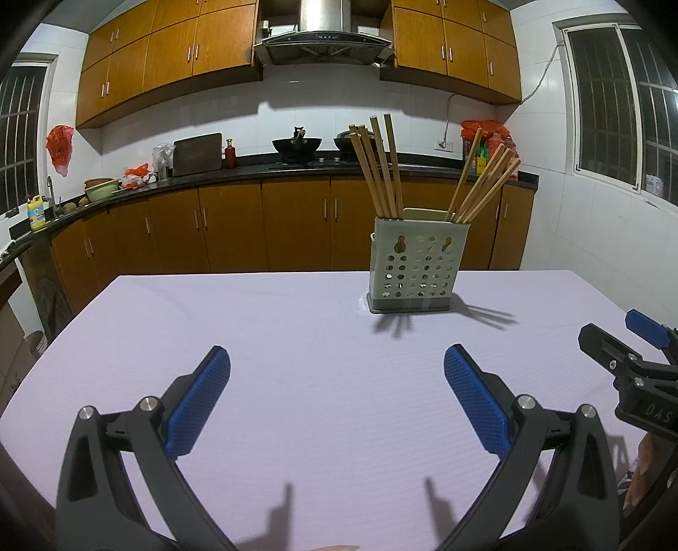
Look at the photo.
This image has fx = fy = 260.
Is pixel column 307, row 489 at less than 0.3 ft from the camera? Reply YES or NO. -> NO
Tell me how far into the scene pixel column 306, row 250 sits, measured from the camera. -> 5.1 ft
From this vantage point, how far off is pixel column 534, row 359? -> 0.9 ft
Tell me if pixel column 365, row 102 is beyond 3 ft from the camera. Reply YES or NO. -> YES
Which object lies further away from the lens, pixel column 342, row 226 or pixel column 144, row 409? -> pixel column 342, row 226
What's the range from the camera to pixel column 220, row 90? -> 4.8 ft
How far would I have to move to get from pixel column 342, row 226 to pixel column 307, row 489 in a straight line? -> 4.7 ft
